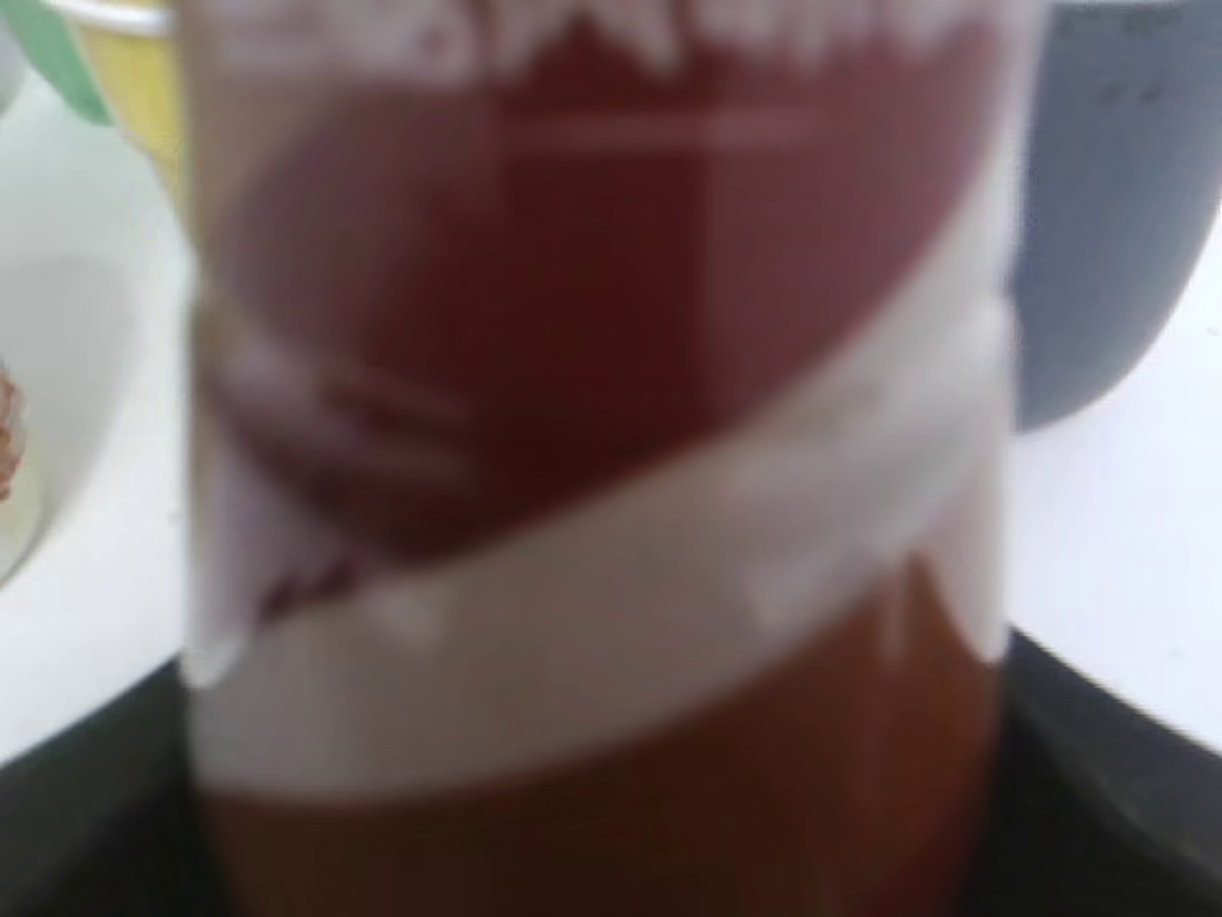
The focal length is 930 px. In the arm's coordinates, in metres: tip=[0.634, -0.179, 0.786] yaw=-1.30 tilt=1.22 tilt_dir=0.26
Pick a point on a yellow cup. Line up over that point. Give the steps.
Yellow cup: pixel (125, 37)
Spot straight below the gripper: (602, 713)
Offset right in the picture: about -0.065 m
Offset up in the picture: about 0.064 m
Picture right, in the arm's axes = (cos(yaw), sin(yaw)) = (cos(-1.30), sin(-1.30)) = (0.267, -0.964)
Picture up, in the arm's axes = (-sin(yaw), cos(yaw)) = (0.964, 0.267)
Move = offset right * picture right + offset up * picture up = -0.065 * (0.267, -0.964) + 0.064 * (0.964, 0.267) = (0.044, 0.080) m
New position = tip + move = (0.634, -0.179) + (0.044, 0.080) = (0.678, -0.099) m
Length of the move = sqrt(0.044^2 + 0.080^2) = 0.091 m
Lined up already (within 0.02 m)? 0.091 >= 0.02, so no
